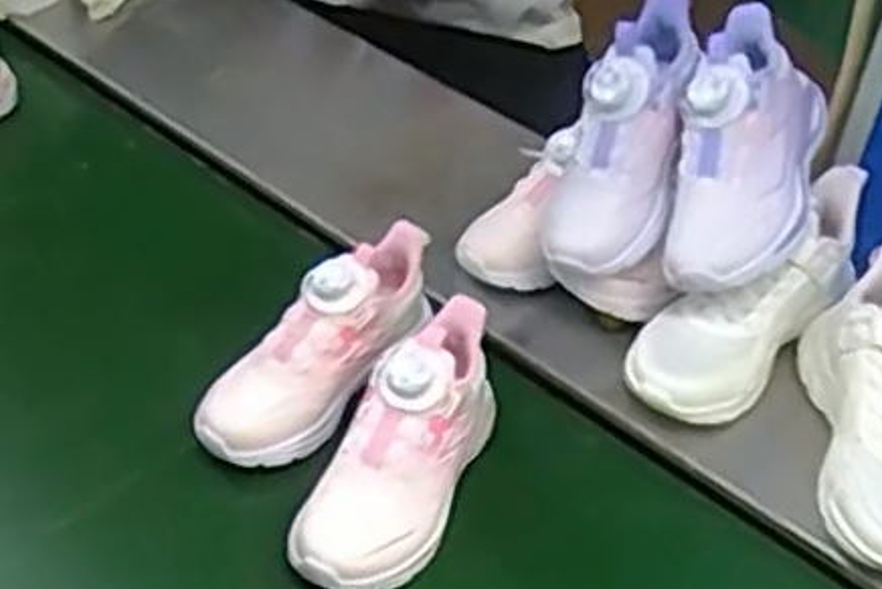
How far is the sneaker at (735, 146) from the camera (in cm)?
89.7
